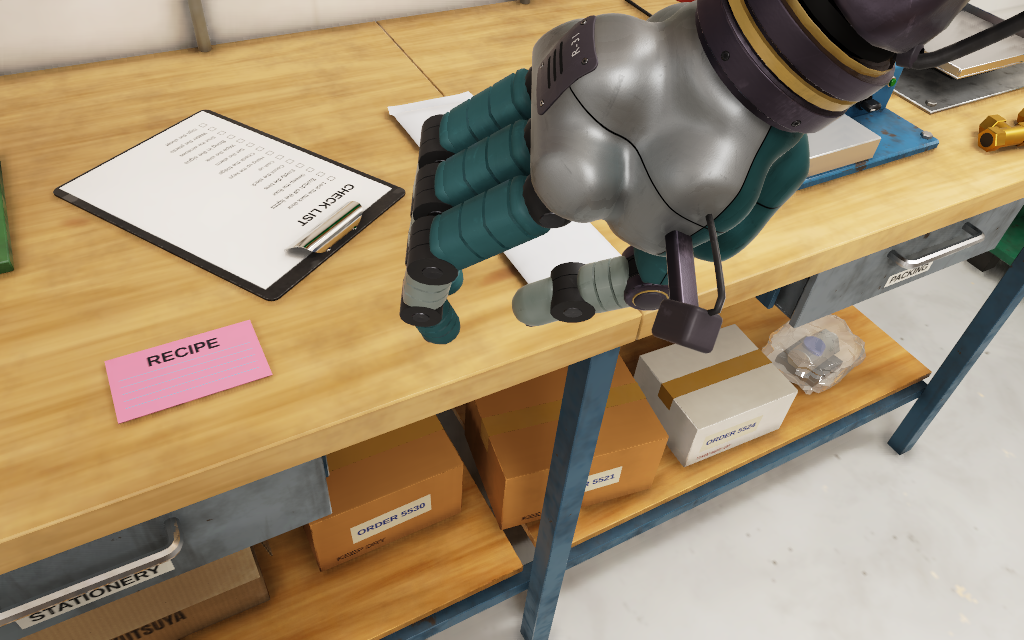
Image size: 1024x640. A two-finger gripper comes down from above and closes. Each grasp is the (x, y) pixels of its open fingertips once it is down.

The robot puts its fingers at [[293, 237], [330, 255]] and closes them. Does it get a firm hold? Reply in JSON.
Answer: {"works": true}

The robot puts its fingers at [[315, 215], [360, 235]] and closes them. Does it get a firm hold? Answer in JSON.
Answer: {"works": true}

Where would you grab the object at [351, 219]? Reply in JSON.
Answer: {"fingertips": [[312, 223], [348, 239]]}

